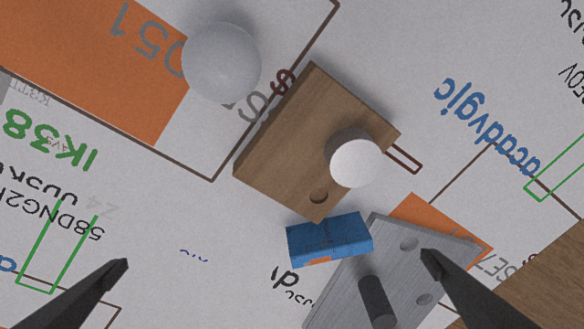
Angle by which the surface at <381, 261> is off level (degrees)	0
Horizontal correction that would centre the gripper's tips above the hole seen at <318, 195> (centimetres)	4.7
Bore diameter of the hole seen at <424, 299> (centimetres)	1.5
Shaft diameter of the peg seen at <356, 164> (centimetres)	3.1
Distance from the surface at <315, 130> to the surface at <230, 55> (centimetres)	6.7
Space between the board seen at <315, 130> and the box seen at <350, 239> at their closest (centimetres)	0.9
